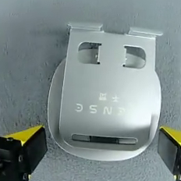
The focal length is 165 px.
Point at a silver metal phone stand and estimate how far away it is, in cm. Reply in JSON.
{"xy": [103, 102], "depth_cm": 10.0}
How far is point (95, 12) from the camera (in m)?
0.127
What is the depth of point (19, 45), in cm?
12.2
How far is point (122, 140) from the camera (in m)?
0.099
